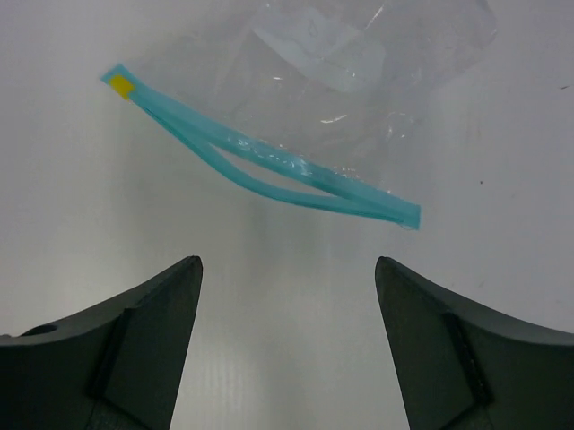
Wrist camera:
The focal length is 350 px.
### From this vantage point, how far off is the bag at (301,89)?
26.7 cm.

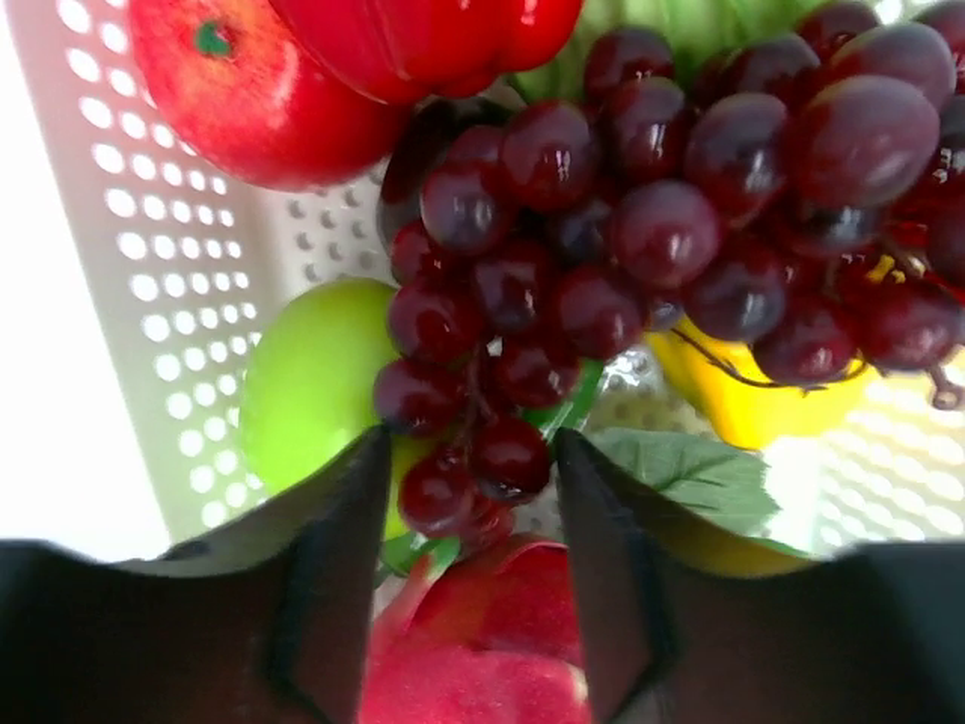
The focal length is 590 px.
### From this vantage point, how far off is the green leafy vegetable at (715,478)?
21.8 cm.

